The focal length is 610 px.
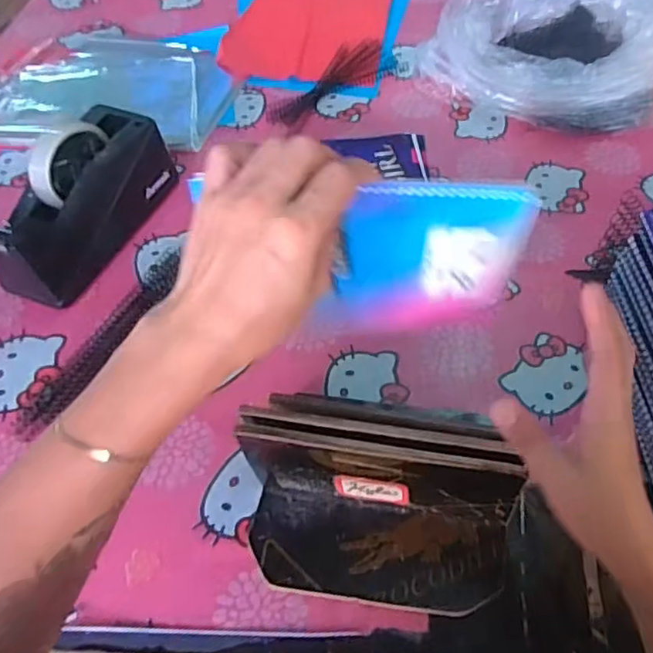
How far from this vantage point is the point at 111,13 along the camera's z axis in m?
0.989

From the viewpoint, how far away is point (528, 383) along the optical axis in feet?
1.785

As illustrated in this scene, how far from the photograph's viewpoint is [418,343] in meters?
0.587

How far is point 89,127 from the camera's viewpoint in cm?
65.1

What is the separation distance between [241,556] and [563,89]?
0.599m

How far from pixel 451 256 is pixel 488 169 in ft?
1.133

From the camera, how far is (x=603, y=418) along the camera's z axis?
0.347 metres

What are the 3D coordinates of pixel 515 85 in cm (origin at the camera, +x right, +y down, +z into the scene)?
(23.5, -29.7, 69.4)

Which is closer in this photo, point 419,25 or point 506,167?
point 506,167

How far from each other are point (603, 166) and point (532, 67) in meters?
0.147

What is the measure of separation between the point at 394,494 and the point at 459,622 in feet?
0.347

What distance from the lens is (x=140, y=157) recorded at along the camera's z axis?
661 millimetres

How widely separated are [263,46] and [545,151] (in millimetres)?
445

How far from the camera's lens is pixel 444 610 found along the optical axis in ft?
1.500

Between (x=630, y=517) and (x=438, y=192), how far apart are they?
22.4 centimetres

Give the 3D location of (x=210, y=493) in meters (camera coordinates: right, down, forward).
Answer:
(-0.087, 0.134, 0.536)

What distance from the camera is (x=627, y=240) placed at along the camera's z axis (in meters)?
0.455

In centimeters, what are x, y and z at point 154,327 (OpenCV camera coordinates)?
(-8.3, -0.1, 33.2)

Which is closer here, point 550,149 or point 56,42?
point 550,149

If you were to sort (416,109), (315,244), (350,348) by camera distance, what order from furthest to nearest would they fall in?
(416,109) → (350,348) → (315,244)

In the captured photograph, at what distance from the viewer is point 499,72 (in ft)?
2.302

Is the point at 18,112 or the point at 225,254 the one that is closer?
the point at 225,254

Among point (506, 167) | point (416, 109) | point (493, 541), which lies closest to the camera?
point (493, 541)
